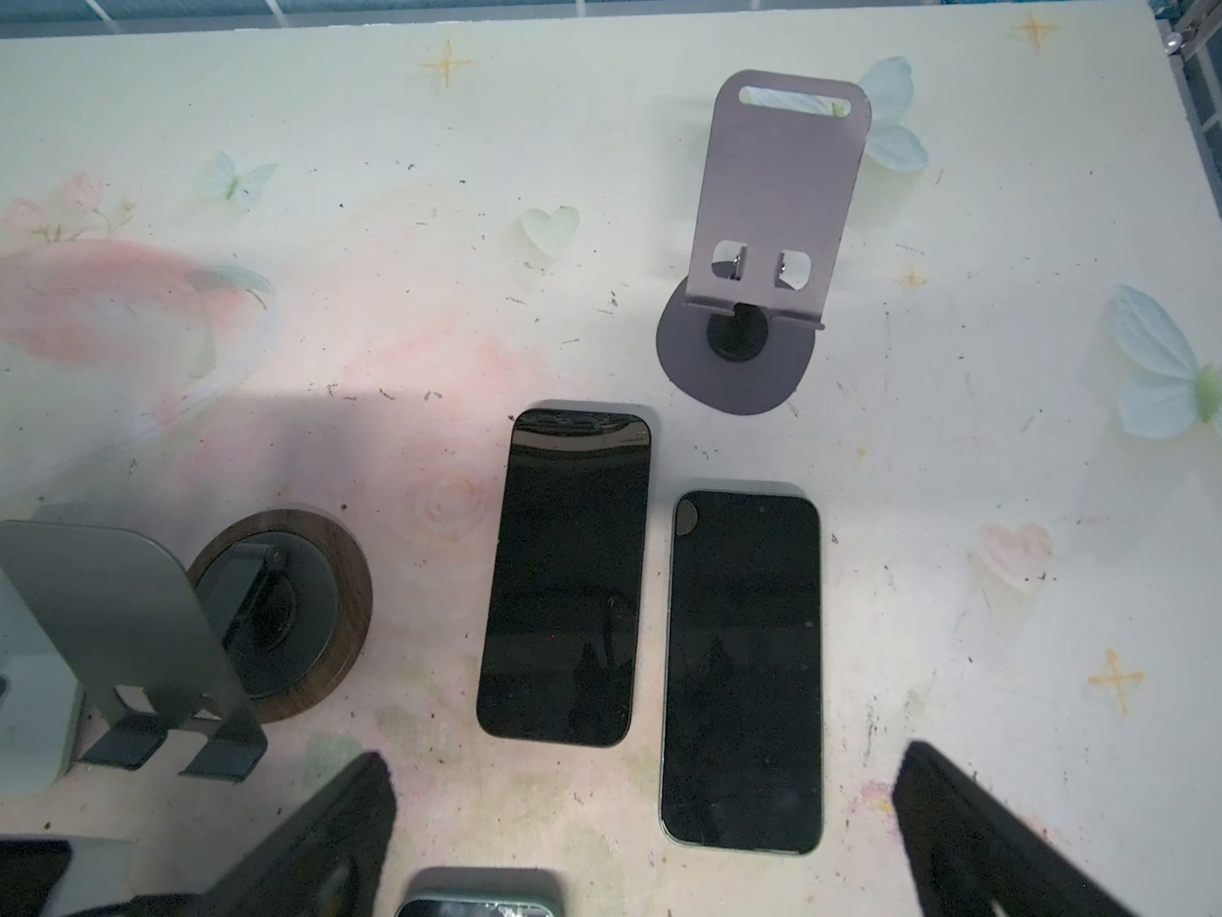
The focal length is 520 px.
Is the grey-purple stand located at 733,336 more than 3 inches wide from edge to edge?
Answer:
no
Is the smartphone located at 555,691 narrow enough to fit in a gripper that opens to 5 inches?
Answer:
yes
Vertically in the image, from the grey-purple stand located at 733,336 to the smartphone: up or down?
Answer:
down
